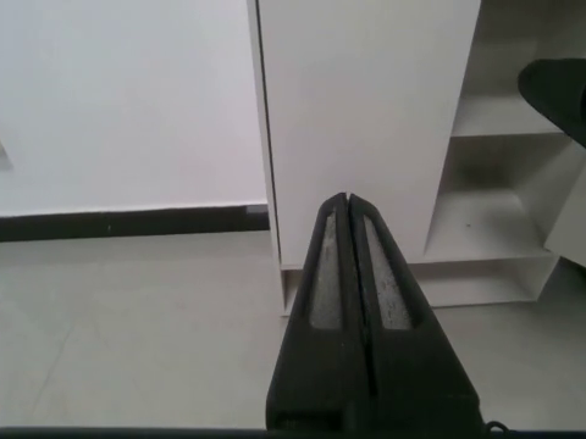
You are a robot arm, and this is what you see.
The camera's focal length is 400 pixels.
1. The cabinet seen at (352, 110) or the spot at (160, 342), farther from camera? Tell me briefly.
The spot at (160, 342).
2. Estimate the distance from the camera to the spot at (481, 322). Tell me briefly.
Approximately 25.3in.
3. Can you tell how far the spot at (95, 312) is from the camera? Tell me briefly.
I'd estimate 26.9in.
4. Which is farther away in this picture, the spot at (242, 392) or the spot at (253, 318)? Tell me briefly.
The spot at (253, 318) is the more distant one.
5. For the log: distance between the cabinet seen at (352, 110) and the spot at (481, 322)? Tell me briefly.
Best guess: 17.1in.
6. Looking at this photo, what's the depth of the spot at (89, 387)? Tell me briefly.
The depth is 23.2in.
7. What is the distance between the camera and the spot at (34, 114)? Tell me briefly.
Roughly 26.6in from the viewpoint.
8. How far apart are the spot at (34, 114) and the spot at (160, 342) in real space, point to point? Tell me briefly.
16.8in or so.
